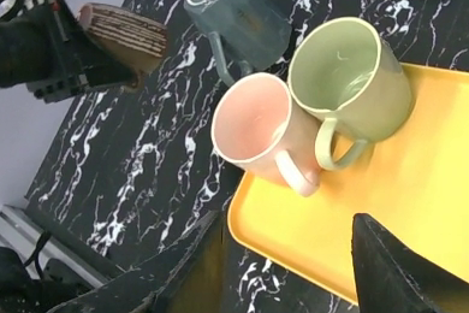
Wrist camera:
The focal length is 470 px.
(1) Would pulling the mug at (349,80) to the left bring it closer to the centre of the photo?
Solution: yes
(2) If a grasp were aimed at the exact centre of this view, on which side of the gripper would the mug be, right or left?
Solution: right
